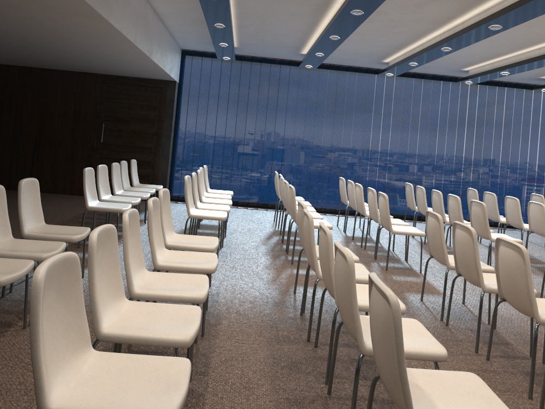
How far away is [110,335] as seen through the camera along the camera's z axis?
2.25 m

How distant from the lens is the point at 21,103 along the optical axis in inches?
361

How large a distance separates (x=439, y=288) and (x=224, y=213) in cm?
260

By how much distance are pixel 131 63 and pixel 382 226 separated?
4645mm

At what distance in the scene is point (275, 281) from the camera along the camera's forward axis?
4.95 metres

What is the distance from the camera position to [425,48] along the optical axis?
6720mm

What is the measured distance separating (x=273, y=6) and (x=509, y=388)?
15.7 ft

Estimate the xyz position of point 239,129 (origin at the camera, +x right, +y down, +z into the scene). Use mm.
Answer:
(-697, -1562, 9726)

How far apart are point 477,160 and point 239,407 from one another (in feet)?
29.5

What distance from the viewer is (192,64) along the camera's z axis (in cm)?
947

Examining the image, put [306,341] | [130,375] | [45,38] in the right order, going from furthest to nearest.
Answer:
[45,38] → [306,341] → [130,375]

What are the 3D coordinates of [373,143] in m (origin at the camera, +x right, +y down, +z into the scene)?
(2.15, -1.29, 9.93)

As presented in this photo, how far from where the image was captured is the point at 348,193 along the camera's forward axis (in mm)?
7705

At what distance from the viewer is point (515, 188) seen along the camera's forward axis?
33.7ft

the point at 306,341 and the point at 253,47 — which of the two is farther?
the point at 253,47

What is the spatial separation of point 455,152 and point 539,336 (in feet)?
21.6

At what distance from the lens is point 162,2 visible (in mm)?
6099

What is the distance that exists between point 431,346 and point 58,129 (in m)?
8.76

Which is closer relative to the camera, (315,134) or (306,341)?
(306,341)

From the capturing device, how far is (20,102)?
9.16 meters

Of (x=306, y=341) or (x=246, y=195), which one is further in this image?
(x=246, y=195)

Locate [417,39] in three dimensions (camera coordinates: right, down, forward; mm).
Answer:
(2203, -2490, 6876)

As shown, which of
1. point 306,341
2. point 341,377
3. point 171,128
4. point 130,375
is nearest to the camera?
point 130,375
